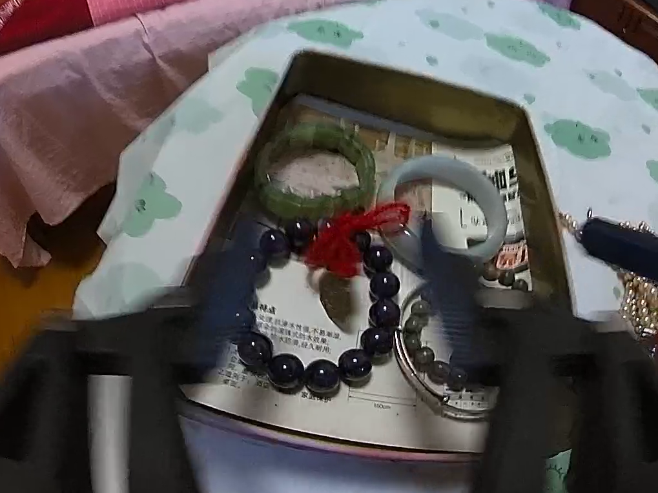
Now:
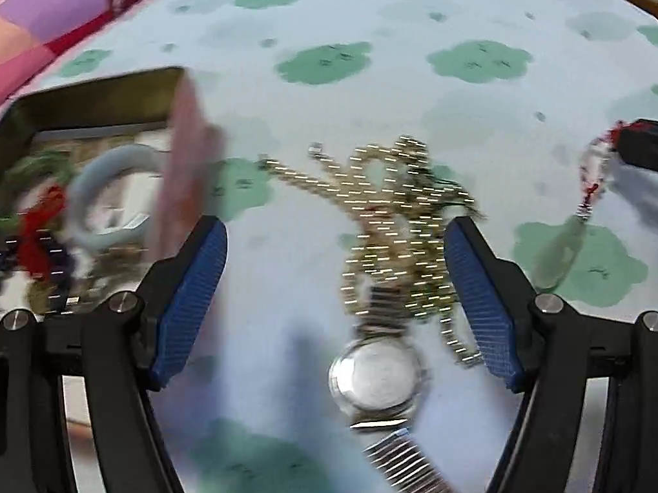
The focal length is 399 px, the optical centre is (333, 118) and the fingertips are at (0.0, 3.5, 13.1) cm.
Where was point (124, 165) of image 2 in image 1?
[430, 175]
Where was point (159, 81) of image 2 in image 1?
[477, 103]
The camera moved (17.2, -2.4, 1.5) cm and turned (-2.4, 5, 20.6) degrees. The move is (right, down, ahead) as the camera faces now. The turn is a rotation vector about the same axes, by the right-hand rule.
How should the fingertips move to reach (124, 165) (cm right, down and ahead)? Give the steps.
In image 1: (430, 175)
Lens distortion: too large to triangulate
Estimated depth ≈ 21.8 cm
Right of the camera ≈ -12.7 cm
Down from the camera ≈ 2.8 cm
Offset = (right, down, depth) - fingertips = (-12.7, 2.8, 21.8) - (0.0, 3.5, 13.1) = (-12.7, -0.7, 8.7) cm
Between the fingers? no
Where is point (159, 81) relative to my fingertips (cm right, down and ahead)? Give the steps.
In image 1: (477, 103)
Lens distortion: too large to triangulate
Estimated depth ≈ 22.8 cm
Right of the camera ≈ -10.7 cm
Down from the camera ≈ -2.3 cm
Offset = (right, down, depth) - fingertips = (-10.7, -2.3, 22.8) - (0.0, 3.5, 13.1) = (-10.7, -5.8, 9.7) cm
Between the fingers? no
